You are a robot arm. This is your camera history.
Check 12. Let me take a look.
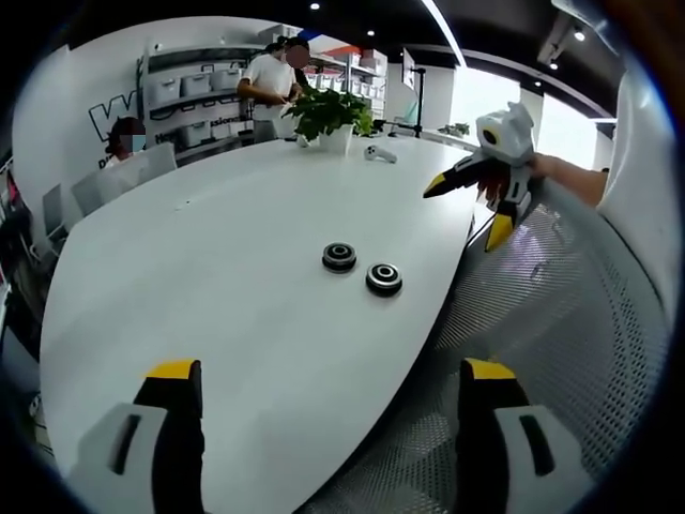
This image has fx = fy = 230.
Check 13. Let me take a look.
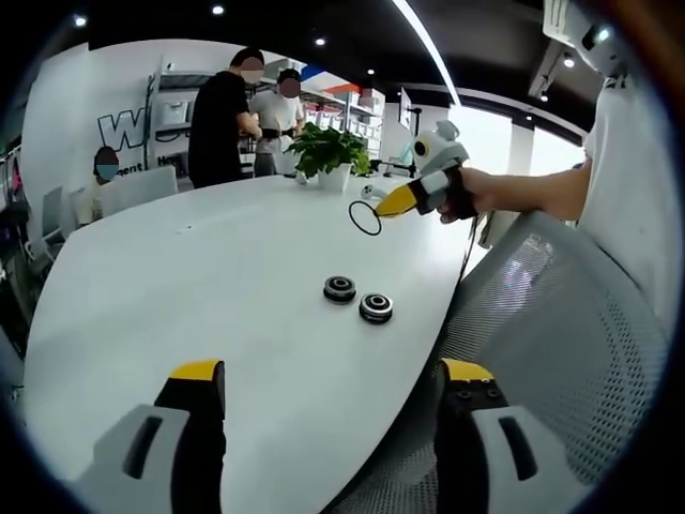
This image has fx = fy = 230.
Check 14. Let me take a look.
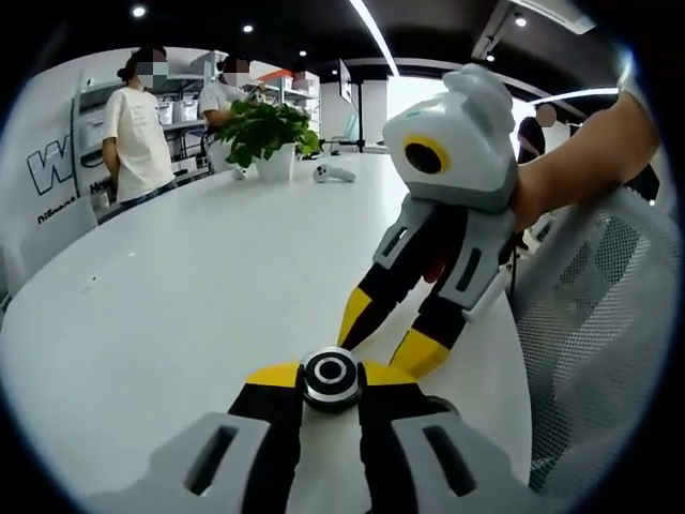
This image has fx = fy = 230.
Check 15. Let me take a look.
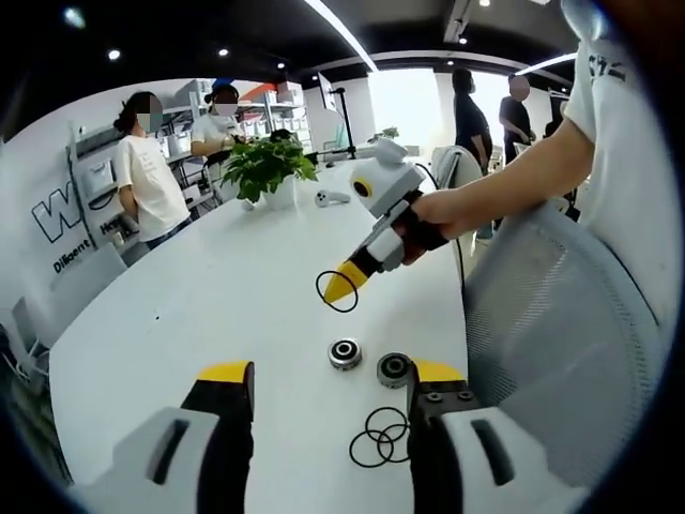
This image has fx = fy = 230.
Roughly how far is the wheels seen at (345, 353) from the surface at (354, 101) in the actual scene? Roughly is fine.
603 centimetres
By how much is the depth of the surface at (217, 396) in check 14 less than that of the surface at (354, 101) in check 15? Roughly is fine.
451 centimetres
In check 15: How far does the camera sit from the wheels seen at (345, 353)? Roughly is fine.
26 centimetres
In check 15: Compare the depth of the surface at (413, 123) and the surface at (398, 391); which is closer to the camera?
The surface at (398, 391)
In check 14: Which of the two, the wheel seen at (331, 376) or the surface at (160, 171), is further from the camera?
The surface at (160, 171)
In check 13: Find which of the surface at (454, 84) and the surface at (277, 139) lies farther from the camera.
The surface at (454, 84)
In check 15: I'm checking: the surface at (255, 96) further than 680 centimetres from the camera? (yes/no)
No
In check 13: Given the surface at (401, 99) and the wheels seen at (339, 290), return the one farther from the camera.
The surface at (401, 99)
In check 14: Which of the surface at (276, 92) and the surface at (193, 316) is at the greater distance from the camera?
The surface at (276, 92)
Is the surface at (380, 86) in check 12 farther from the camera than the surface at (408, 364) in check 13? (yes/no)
Yes
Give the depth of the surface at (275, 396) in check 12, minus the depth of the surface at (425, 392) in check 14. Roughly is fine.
3 centimetres
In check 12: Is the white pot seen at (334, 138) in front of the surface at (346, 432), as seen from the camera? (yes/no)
No
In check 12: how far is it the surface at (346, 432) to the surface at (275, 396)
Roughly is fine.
7 centimetres
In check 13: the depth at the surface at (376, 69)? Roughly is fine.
363 centimetres
